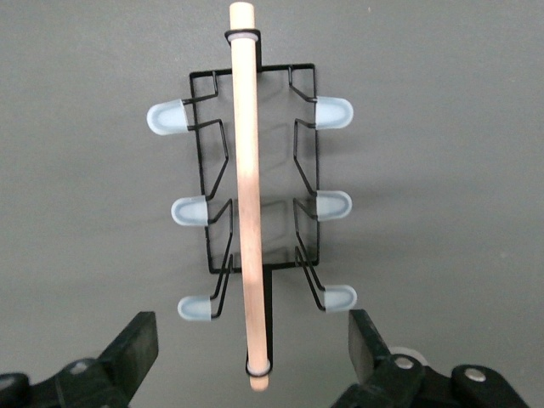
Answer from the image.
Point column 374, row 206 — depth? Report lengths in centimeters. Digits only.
38.5
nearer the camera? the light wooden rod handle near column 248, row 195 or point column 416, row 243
light wooden rod handle near column 248, row 195
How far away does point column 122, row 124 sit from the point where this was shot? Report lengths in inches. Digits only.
13.8
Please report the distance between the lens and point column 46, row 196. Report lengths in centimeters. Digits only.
36.6
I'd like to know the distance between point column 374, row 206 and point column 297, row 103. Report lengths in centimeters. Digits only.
14.8
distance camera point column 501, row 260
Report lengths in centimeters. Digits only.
40.9
